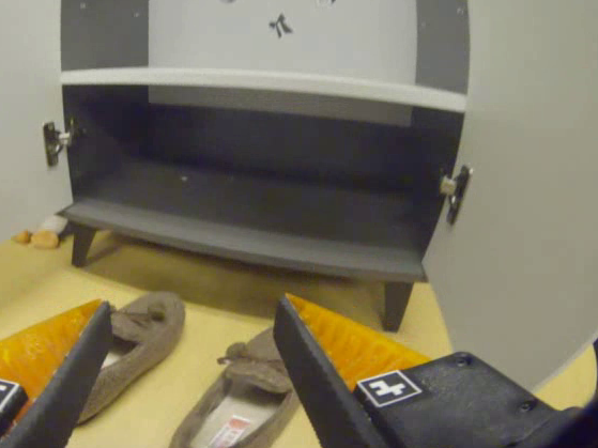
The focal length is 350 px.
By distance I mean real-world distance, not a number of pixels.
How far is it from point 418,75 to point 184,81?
1.341 feet

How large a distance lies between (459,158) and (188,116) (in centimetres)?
47.4

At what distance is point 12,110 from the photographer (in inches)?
9.49

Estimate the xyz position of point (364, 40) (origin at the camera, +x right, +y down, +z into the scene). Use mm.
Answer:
(138, -340, 503)

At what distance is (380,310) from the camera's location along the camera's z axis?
463 mm

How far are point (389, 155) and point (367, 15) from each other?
0.904 feet

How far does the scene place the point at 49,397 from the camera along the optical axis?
6.6 centimetres

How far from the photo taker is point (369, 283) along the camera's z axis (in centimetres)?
51.9

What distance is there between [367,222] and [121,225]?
0.31 m

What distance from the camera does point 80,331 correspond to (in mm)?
107

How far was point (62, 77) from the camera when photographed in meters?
0.30

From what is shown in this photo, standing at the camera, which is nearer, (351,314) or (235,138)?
(351,314)

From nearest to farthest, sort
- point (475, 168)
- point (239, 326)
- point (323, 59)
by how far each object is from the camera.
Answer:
1. point (475, 168)
2. point (239, 326)
3. point (323, 59)

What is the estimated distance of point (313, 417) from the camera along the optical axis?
10.3 centimetres

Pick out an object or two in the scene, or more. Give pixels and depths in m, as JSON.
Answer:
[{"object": "open grey shoe cabinet", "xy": [246, 226], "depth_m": 0.398}]

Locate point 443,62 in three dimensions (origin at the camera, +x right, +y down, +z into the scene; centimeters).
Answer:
(21.3, -22.0, 38.0)

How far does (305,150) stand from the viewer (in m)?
0.59

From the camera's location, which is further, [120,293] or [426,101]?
[120,293]
